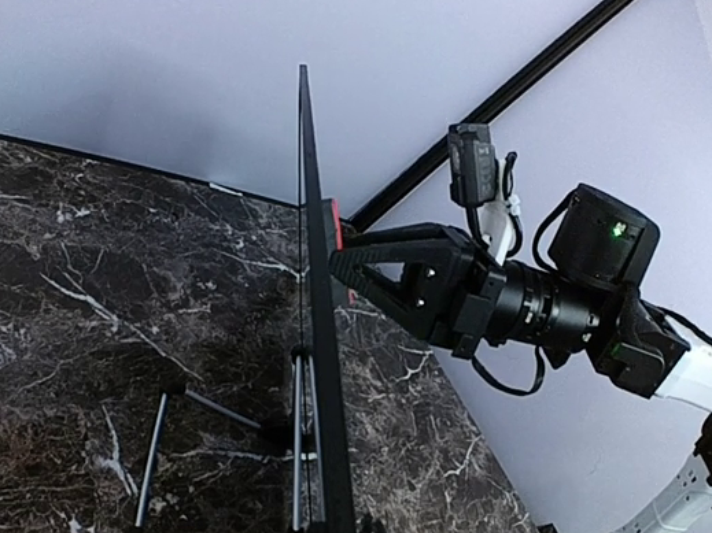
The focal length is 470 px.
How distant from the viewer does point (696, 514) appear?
0.391 meters

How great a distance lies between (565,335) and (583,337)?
0.058ft

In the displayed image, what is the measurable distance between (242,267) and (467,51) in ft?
1.655

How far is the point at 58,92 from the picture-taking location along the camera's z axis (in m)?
0.402

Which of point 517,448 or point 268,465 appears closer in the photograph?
point 268,465

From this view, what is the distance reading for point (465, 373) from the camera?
86.9cm

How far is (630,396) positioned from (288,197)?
69.2 centimetres

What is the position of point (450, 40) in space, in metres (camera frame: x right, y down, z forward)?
(0.149, -0.354, 0.670)

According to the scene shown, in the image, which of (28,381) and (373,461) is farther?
(373,461)

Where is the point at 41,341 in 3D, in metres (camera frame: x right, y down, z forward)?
(-0.232, 0.054, 0.291)

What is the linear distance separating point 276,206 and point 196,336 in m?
0.349

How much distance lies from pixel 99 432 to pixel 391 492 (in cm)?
32.8

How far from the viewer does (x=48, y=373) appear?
28.1 centimetres

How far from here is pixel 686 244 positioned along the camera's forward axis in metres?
0.673

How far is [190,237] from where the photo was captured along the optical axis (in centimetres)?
51.3

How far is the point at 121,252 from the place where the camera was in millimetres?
414

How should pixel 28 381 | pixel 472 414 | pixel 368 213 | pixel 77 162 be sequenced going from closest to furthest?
pixel 28 381 → pixel 77 162 → pixel 472 414 → pixel 368 213

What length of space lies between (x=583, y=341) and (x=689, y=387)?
122mm

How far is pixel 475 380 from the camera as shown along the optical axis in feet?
2.813

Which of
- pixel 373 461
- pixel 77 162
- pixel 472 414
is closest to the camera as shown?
pixel 77 162

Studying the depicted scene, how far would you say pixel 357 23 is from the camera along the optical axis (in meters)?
0.558

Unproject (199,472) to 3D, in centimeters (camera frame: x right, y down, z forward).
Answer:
(-12.1, 15.9, 32.7)
